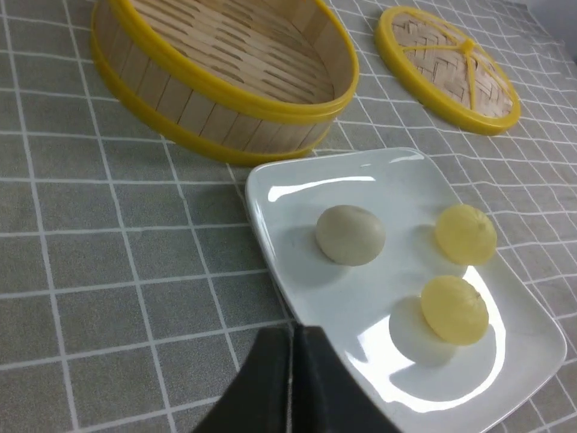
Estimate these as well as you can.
Query: Pick the nearer of point column 250, row 216 and point column 360, row 185.
Result: Point column 250, row 216.
Query: Quick one: depth of point column 401, row 156? Report lengths in centimetres.
Result: 54.2 centimeters, roughly.
Query: Depth comparison between point column 17, row 344 and point column 553, row 164: which is farther?
Result: Point column 553, row 164, I'd say.
Query: If I'm looking through this camera, how far away is point column 383, row 58? Report lengths in centimetres.
Result: It's roughly 64.9 centimeters from the lens.
Query: At what distance from the camera does point column 436, row 31 appear? Report lengths in centimetres.
Result: 70.6 centimeters.
